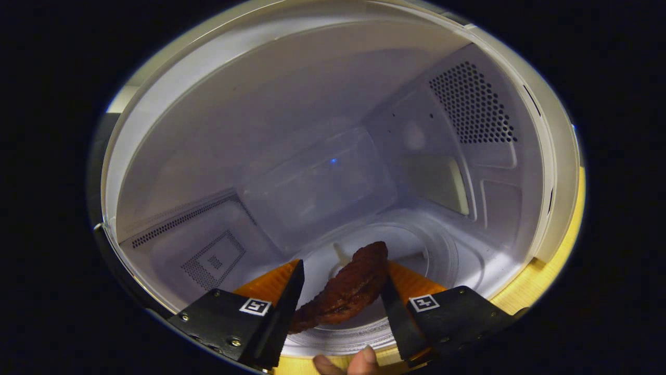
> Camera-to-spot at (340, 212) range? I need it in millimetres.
~272 mm
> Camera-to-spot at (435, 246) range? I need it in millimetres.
~142 mm
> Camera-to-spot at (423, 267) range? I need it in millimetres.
~126 mm
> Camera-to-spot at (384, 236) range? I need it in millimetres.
~202 mm
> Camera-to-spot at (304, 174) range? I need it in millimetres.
~247 mm
